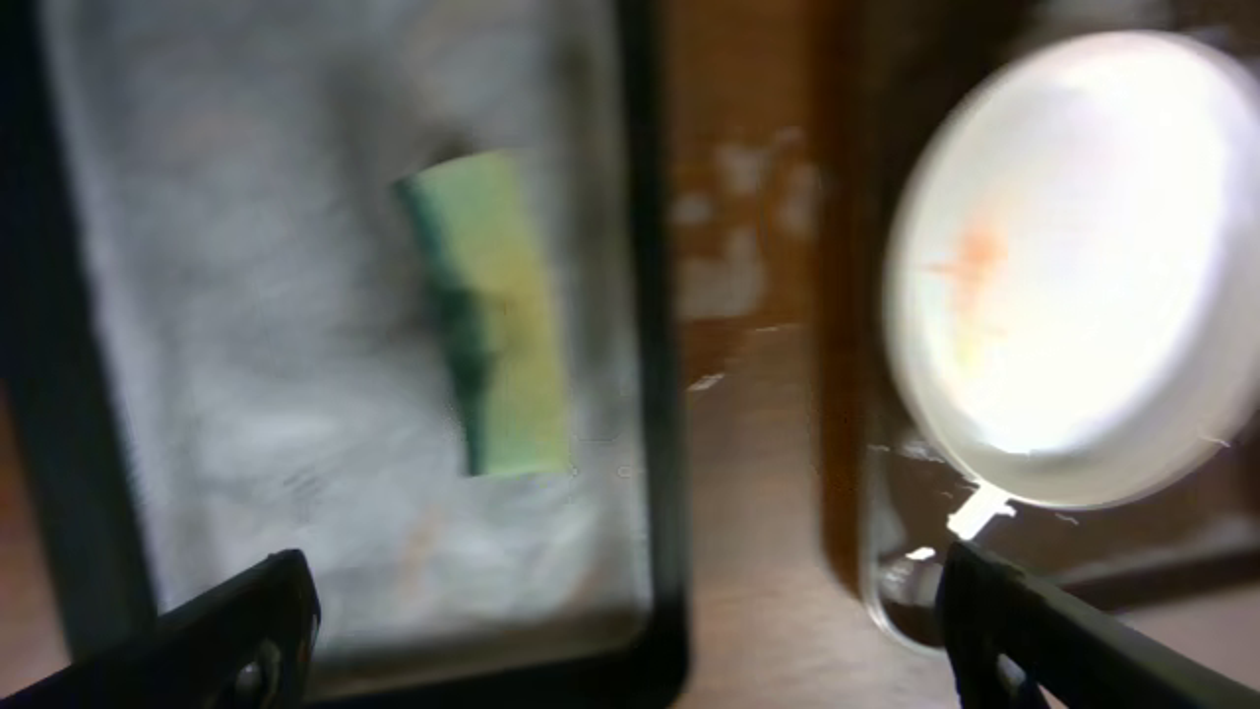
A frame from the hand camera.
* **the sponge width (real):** 3.5 centimetres
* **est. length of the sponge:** 9.2 centimetres
